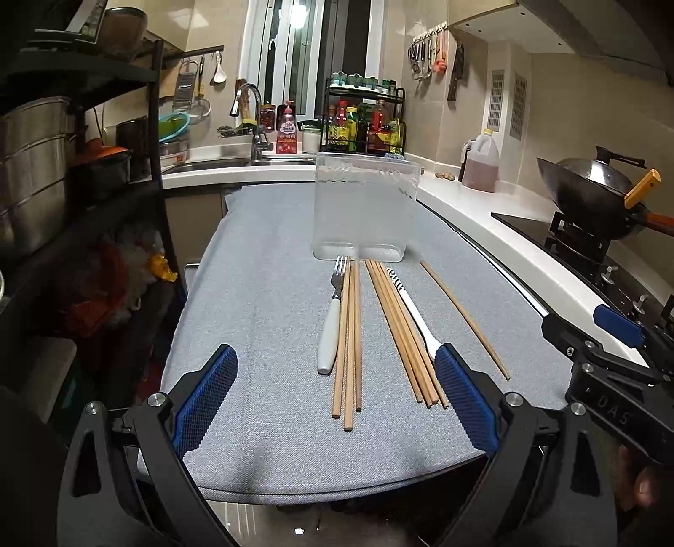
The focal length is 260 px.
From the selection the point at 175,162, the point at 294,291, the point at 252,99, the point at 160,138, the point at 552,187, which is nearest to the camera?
the point at 294,291

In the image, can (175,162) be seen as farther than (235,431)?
Yes

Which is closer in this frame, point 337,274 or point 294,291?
point 294,291

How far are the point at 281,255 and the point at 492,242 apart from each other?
373mm

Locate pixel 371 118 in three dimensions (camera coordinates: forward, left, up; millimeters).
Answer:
(1107, -171, 765)

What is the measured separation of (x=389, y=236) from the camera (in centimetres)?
38.2

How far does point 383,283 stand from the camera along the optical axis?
13.09 inches

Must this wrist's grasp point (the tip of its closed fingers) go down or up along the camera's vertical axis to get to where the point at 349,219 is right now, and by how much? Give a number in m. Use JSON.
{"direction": "up", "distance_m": 0.112}

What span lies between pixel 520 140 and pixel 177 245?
1427 millimetres

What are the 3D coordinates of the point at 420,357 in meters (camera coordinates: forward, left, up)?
(0.229, -0.080, -0.080)

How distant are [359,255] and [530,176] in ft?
3.10

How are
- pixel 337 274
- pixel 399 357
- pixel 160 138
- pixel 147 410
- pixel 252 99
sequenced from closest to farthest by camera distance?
pixel 147 410 → pixel 399 357 → pixel 337 274 → pixel 160 138 → pixel 252 99

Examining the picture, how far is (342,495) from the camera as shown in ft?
0.41

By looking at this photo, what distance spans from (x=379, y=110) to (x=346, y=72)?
34.3cm

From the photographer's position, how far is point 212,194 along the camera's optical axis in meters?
0.75

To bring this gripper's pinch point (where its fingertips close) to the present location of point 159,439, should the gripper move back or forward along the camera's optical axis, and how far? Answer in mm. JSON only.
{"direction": "back", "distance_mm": 84}

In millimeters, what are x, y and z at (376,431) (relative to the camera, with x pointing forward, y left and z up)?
(167, -30, -119)

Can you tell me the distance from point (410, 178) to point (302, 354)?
26.8 centimetres

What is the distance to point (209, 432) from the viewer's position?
5.80 inches

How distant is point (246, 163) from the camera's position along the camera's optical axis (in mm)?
1038

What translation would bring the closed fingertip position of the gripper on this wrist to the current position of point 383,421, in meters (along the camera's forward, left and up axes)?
(0.044, -0.036, -0.080)

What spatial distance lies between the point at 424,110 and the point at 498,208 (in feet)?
2.08

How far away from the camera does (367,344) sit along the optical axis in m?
0.25

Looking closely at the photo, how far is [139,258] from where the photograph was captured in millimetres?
703

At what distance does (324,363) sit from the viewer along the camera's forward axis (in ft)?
0.71

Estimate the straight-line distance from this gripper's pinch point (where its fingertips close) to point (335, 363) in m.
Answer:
0.10

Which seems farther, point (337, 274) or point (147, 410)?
point (337, 274)
